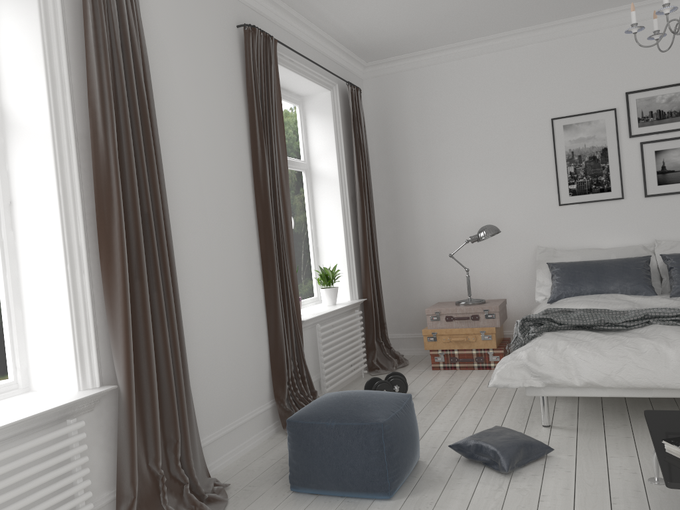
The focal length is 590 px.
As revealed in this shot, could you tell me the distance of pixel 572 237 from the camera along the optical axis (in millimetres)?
5439

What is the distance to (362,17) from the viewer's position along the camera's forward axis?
4.80m

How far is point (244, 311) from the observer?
369cm

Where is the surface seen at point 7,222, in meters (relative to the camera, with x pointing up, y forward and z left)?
(0.14, 2.59, 1.46)

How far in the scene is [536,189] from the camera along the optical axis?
5535 mm

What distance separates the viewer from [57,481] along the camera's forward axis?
2.23 metres

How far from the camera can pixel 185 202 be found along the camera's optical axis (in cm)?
324

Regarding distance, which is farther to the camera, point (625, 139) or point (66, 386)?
point (625, 139)

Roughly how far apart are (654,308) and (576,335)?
0.59 meters

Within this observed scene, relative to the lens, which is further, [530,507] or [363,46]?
[363,46]

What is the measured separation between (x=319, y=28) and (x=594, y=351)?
335 cm

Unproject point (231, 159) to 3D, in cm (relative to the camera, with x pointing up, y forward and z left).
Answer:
(60, 370, 68)

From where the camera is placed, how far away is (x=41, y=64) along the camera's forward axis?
250 cm

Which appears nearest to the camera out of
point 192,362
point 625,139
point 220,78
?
point 192,362

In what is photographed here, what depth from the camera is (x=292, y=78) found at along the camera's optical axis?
489cm

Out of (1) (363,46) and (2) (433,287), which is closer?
(1) (363,46)

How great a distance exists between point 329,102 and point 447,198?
1.51 m

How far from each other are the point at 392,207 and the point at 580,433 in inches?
127

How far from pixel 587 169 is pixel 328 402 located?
3.64 meters

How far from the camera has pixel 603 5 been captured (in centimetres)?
505

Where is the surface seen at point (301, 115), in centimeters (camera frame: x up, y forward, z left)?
(130, 547, 35)

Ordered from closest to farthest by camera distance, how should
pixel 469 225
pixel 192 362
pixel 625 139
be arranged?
pixel 192 362, pixel 625 139, pixel 469 225

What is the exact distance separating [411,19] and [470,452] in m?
3.55
